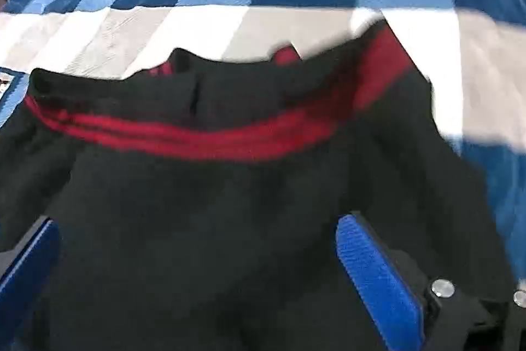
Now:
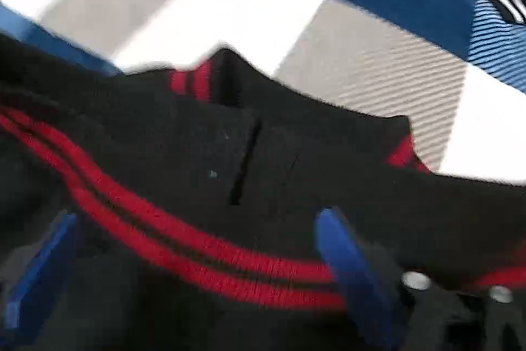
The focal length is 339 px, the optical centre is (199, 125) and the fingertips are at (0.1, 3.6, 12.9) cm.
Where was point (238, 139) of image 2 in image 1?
[189, 84]
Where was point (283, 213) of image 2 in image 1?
[227, 111]
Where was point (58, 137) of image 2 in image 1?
[88, 117]
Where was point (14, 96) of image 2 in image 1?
[54, 99]
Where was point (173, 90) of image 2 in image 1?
[150, 74]
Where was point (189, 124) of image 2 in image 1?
[161, 86]
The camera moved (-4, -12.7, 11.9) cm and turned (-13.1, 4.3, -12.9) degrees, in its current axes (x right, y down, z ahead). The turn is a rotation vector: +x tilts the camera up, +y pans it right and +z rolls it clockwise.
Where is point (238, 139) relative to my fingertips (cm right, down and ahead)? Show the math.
Match in image 1: (189, 84)
Lens distortion: small
Corrected for the turn = (189, 84) rotated by (13.1, -4.3, 12.9) degrees = (181, -2)
Disparity in y = -2 - 139 = -141 px
Pixels from centre = -2 - 125 = -127 px
Depth = (focal length × move down - pixels from centre × move ahead) / disparity = (339 × (-12.7) - (-127) × 11.9) / (-141) = (-4305.3 - (-1511.3)) / (-141) = -2794 / (-141) = 19.8 cm
Right of the camera = (x - centre x) × depth / focal length = (238 - 199) × 19.8 / 339 = 2.3 cm
Down from the camera = (y - centre y) × depth / focal length = (139 - 125) × 19.8 / 339 = 0.8 cm
Offset = (right, down, depth) - fingertips = (2.3, 0.8, 19.8) - (0.1, 3.6, 12.9) = (2.2, -2.8, 6.9) cm
Between the fingers? no
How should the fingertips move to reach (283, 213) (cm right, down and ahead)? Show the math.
Match in image 1: (227, 111)
Lens distortion: small
Corrected for the turn = (227, 111) rotated by (13.1, -4.3, 12.9) degrees = (214, 36)
Disparity in y = 36 - 213 = -177 px
Pixels from centre = 36 - 125 = -89 px
Depth = (focal length × move down - pixels from centre × move ahead) / disparity = (339 × (-12.7) - (-89) × 11.9) / (-177) = (-4305.3 - (-1059.1)) / (-177) = -3246.2 / (-177) = 18.3 cm
Right of the camera ≈ 4.8 cm
Down from the camera ≈ 5.0 cm
Offset = (right, down, depth) - fingertips = (4.8, 5.0, 18.3) - (0.1, 3.6, 12.9) = (4.7, 1.4, 5.4) cm
Between the fingers? no
